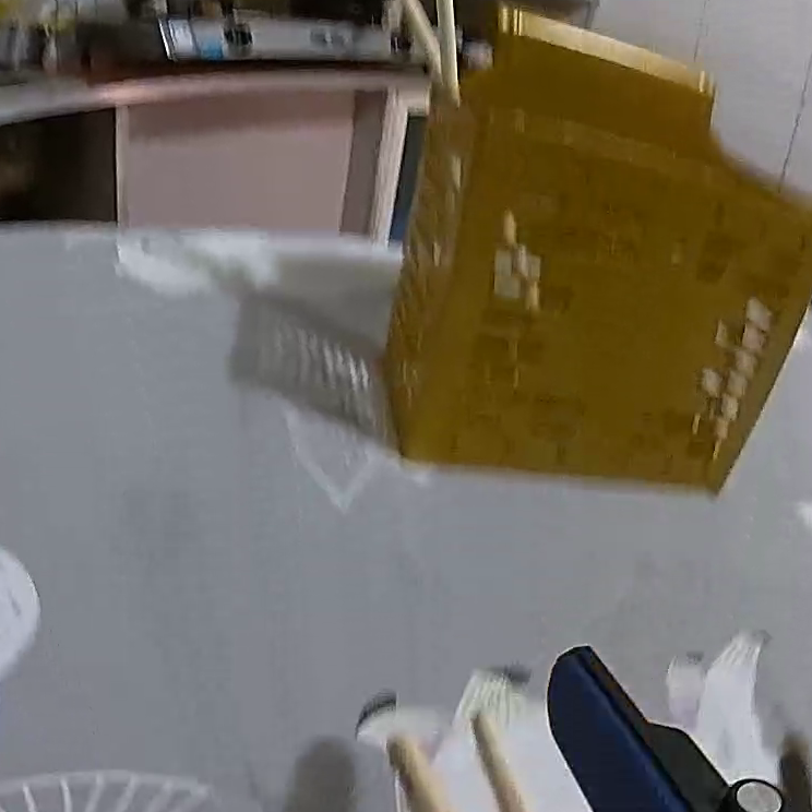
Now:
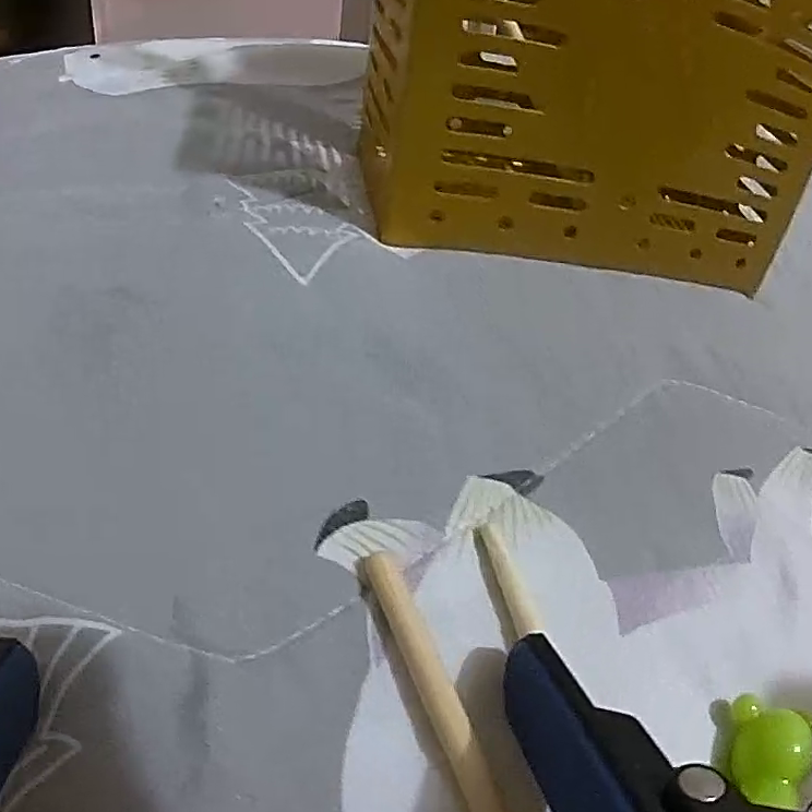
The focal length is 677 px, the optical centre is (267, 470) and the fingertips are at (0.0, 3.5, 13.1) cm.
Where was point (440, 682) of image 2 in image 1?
out of view
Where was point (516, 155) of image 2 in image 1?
[522, 392]
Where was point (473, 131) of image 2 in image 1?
[488, 373]
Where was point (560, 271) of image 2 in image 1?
[551, 486]
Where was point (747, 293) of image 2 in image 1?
[709, 494]
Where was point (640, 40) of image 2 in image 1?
[633, 290]
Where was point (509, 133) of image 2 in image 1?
[517, 374]
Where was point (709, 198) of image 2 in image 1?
[682, 416]
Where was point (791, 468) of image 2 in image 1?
[736, 651]
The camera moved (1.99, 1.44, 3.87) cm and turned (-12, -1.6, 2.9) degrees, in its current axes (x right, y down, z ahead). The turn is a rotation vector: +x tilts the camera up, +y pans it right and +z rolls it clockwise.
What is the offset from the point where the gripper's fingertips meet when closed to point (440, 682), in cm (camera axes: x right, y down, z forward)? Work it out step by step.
Same point in image 1: out of view, so can't triangulate
Estimated depth ≈ 11.6 cm
Right of the camera ≈ 3.1 cm
Down from the camera ≈ 3.8 cm
Offset = (right, down, depth) - fingertips = (3.1, 3.8, 11.6) - (0.0, 3.5, 13.1) = (3.1, 0.3, -1.5) cm
If I closed now, would that point be between the fingertips? maybe
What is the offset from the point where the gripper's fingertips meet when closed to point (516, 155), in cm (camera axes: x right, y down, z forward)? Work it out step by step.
Same point in image 1: (522, 392)
Lens distortion: too large to triangulate
Estimated depth ≈ 17.3 cm
Right of the camera ≈ 7.3 cm
Down from the camera ≈ -9.2 cm
Offset = (right, down, depth) - fingertips = (7.3, -9.2, 17.3) - (0.0, 3.5, 13.1) = (7.3, -12.7, 4.2) cm
If I closed now, would that point be between the fingertips? no
